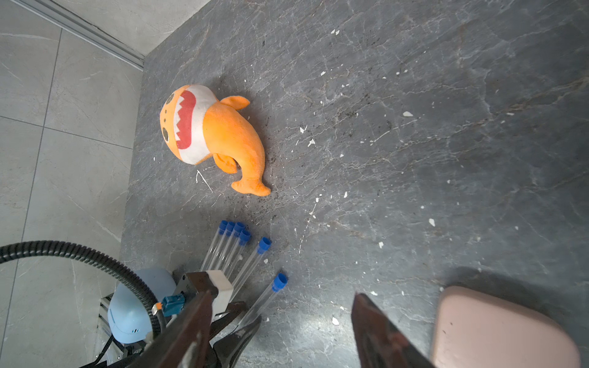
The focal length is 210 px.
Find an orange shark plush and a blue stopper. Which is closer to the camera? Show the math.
Orange shark plush: pixel (205, 129), depth ≈ 29.9 cm
Blue stopper: pixel (281, 279), depth ≈ 27.1 cm
Compare the depths: 27.1 < 29.9
Answer: blue stopper
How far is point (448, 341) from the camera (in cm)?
15.6
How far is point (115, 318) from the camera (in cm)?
33.3
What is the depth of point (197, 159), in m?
0.344
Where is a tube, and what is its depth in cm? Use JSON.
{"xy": [219, 231], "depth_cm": 34.5}
